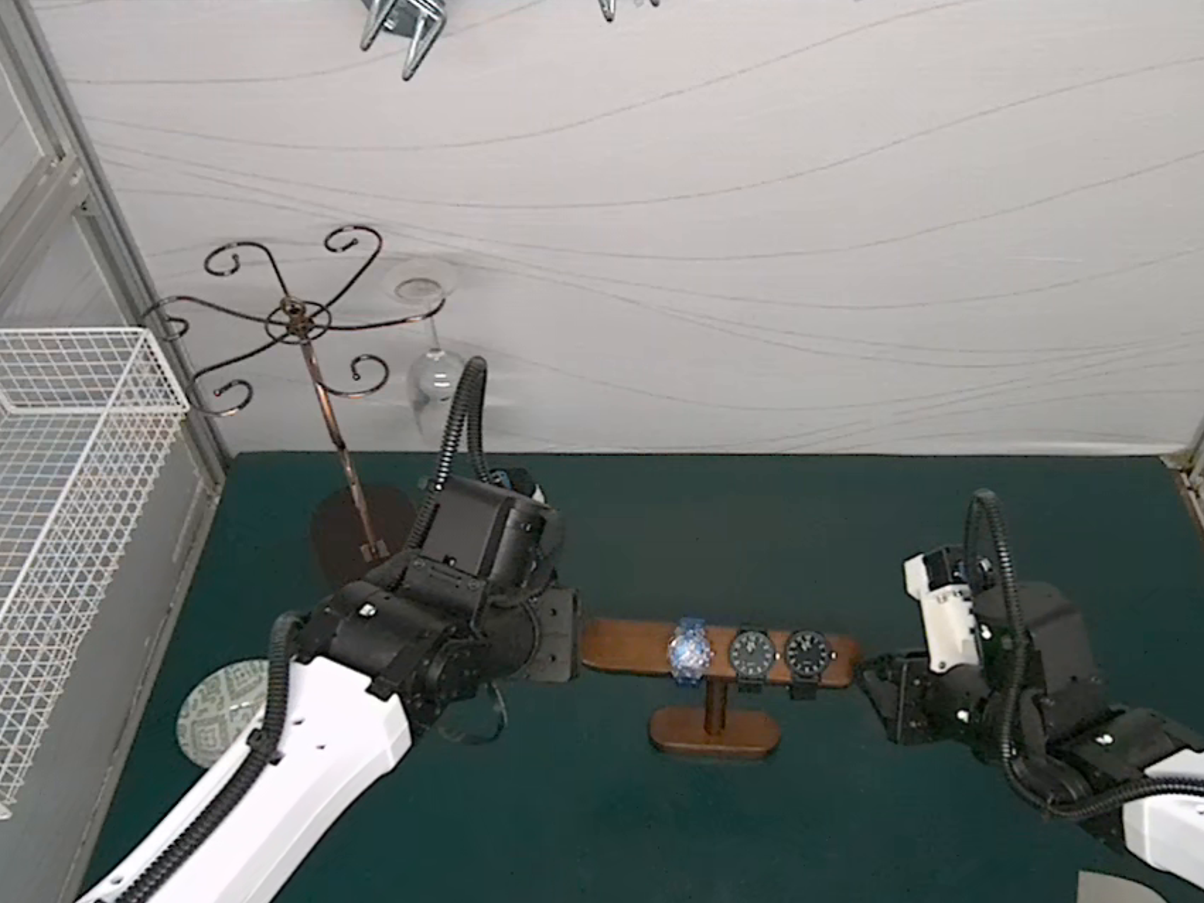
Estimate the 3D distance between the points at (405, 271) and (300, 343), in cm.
11.2
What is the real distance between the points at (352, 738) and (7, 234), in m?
0.640
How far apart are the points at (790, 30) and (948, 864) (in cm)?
73.4
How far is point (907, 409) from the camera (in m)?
1.208
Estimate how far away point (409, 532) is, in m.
1.149
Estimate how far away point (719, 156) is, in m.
0.967
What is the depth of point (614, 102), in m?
0.923
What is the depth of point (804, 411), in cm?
122.2
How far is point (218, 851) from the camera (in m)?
0.454
